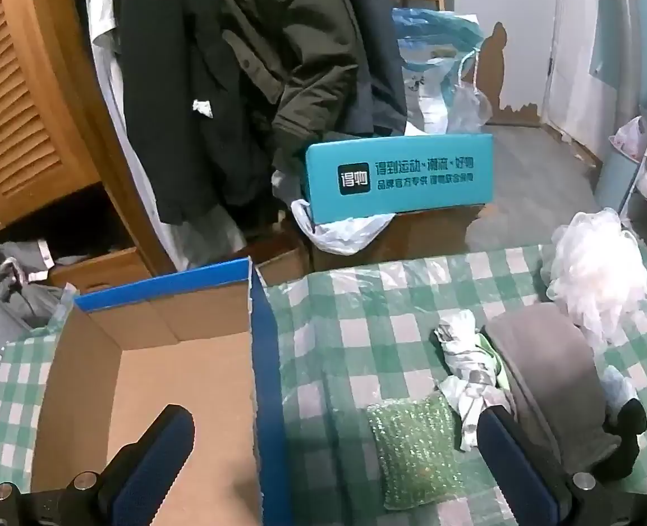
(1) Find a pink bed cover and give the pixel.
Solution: not in view
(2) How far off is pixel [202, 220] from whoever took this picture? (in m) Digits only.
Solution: 0.793
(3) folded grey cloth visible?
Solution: yes
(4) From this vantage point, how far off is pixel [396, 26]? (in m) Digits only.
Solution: 0.487
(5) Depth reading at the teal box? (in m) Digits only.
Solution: 0.556
